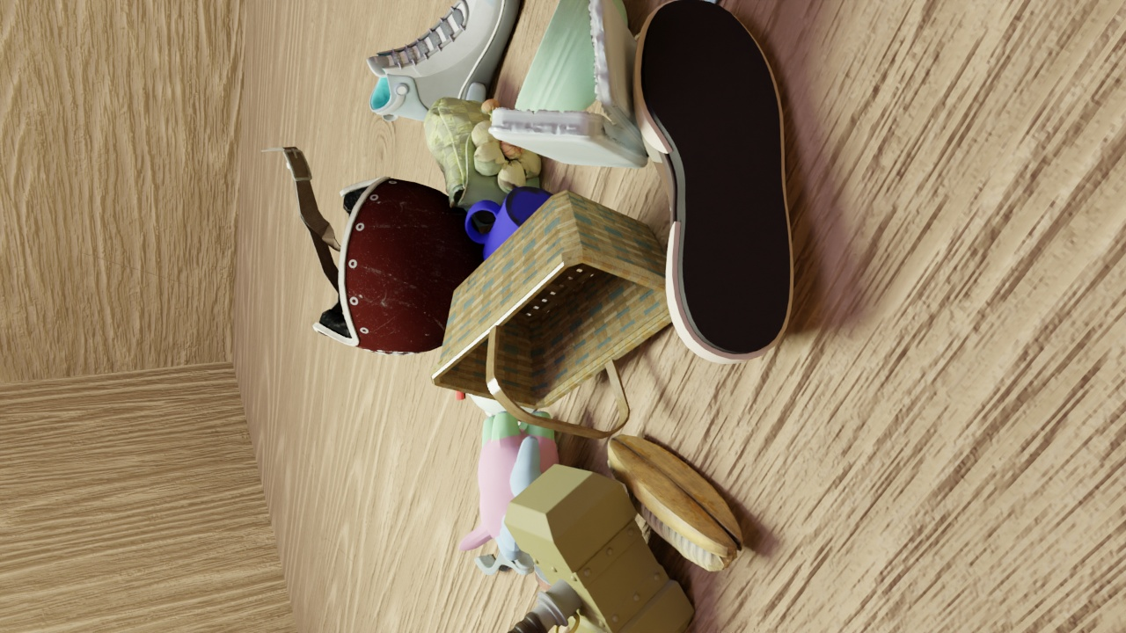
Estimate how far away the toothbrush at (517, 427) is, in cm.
105.3
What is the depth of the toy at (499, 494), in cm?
94.3
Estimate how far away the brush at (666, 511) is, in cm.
75.0
